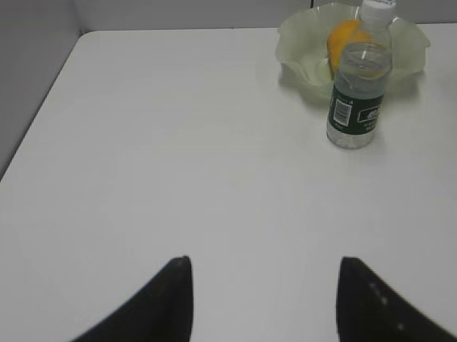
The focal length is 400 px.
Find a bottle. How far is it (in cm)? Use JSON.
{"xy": [363, 72], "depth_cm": 41.1}
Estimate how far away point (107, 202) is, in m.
0.435
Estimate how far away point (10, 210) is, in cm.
42.9
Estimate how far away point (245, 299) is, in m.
0.357
